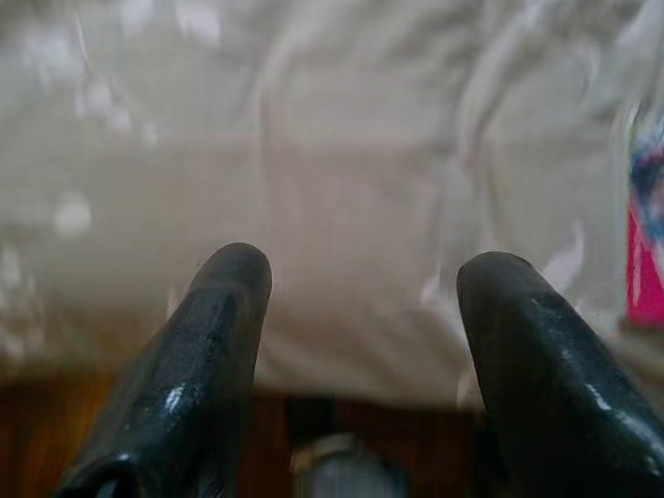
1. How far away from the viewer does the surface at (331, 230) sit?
26.9 centimeters
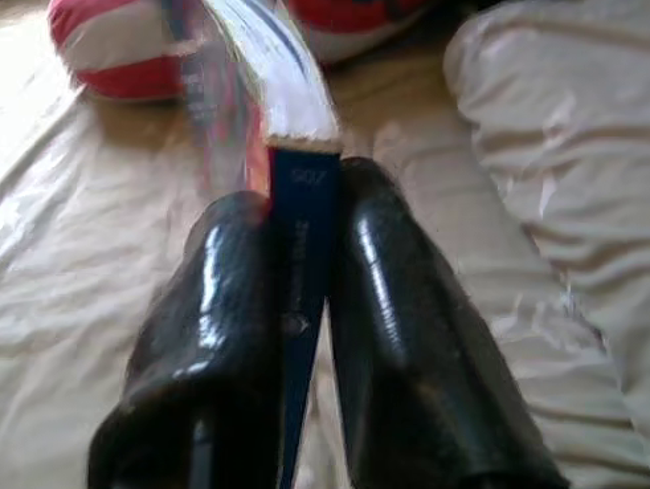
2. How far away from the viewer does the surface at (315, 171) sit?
7.9 centimeters
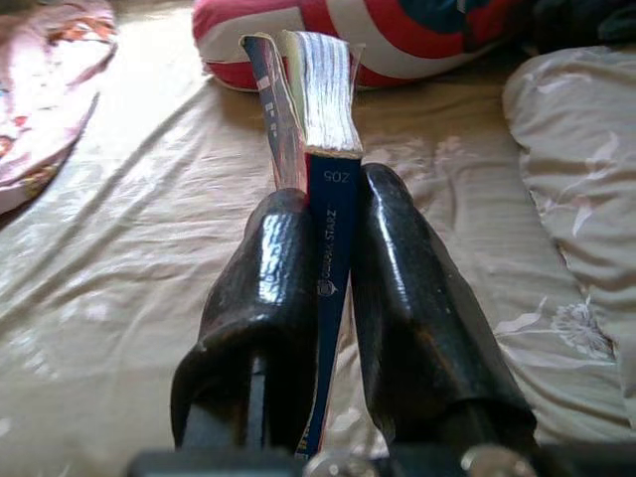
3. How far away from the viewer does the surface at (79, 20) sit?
109.6 centimeters
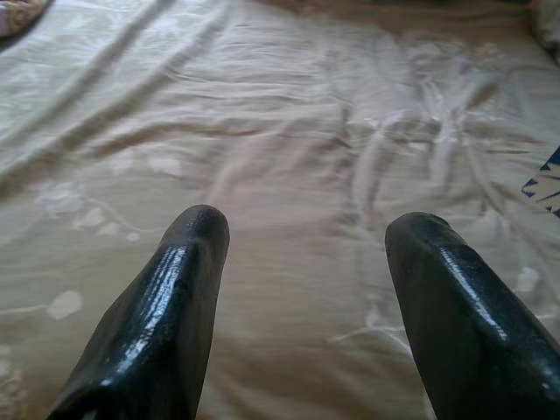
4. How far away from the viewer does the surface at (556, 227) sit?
34.9 centimeters
